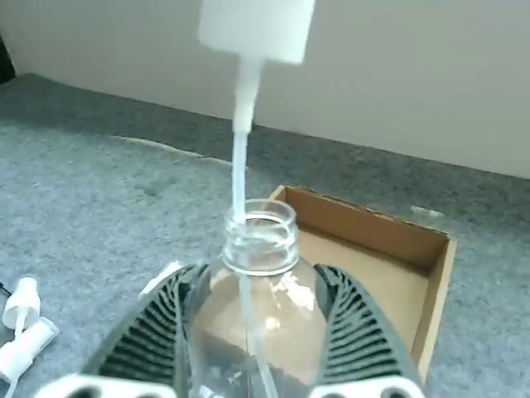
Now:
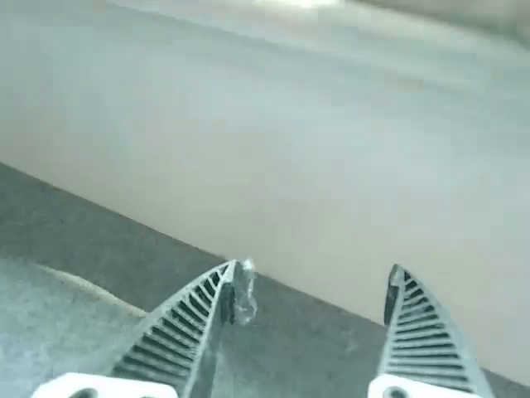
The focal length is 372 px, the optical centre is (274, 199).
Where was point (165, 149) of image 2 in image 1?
[199, 29]
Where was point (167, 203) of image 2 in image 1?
[204, 83]
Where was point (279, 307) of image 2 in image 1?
[301, 146]
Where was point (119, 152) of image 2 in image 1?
[163, 44]
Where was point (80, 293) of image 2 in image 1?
[148, 148]
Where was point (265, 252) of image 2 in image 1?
[286, 107]
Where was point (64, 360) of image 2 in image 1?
[145, 180]
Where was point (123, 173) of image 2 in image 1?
[167, 64]
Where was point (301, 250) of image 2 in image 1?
[314, 96]
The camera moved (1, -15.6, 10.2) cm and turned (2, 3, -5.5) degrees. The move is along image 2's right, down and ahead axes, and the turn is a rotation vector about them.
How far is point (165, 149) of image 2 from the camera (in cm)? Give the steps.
Same point in image 1: (199, 29)
Lens distortion: small
With the camera's turn undone = (199, 29) rotated by (-2, -3, 5.5) degrees = (196, 35)
Shift in y = 35 - 149 = -114 px
Pixels from centre = 35 - 199 = -164 px
Depth = (focal length × move down - pixels from centre × move ahead) / shift = (372 × (-15.6) - (-164) × 10.2) / (-114) = (-5803.2 - (-1672.8)) / (-114) = -4130.4 / (-114) = 36.2 cm
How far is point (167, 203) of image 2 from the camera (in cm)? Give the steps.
Same point in image 1: (204, 83)
Lens distortion: small
With the camera's turn undone = (204, 83) rotated by (-2, -3, 5.5) degrees = (195, 89)
Shift in y = 89 - 203 = -114 px
Pixels from centre = 89 - 199 = -110 px
Depth = (focal length × move down - pixels from centre × move ahead) / shift = (372 × (-15.6) - (-110) × 10.2) / (-114) = (-5803.2 - (-1122)) / (-114) = -4681.2 / (-114) = 41.1 cm
